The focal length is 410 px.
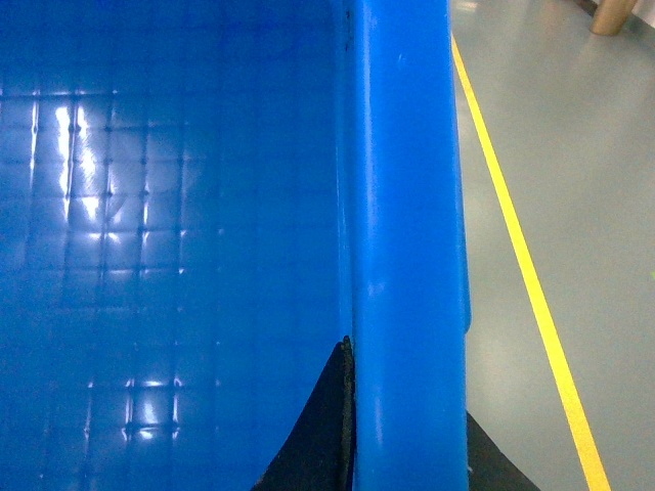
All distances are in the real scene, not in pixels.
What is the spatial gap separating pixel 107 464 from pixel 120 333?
0.067 metres

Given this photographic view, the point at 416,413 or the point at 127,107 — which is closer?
the point at 416,413

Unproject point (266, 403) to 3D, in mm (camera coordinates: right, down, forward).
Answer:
(-36, 78, 212)

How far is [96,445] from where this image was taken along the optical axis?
21.1cm

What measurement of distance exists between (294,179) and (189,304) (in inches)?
3.43

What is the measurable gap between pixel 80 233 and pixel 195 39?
13.1 cm

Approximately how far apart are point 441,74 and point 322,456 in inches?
2.56

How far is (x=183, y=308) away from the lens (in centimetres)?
21.6

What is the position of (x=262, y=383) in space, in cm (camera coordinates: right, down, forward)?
(-3.7, 6.7, 21.0)

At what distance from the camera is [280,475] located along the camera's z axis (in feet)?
0.197

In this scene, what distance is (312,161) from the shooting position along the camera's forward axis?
0.753ft

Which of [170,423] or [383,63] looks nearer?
[383,63]

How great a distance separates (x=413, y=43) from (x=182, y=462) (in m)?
0.224

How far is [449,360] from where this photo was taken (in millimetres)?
64

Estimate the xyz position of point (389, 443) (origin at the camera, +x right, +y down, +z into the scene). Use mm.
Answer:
(8, 29, 63)

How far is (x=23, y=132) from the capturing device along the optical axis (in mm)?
238

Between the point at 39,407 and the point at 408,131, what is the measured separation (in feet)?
0.823

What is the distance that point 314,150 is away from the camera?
0.755 ft

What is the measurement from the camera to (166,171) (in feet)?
0.745

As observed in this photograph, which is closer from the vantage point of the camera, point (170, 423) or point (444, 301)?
point (444, 301)

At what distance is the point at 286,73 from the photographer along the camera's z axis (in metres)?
0.232
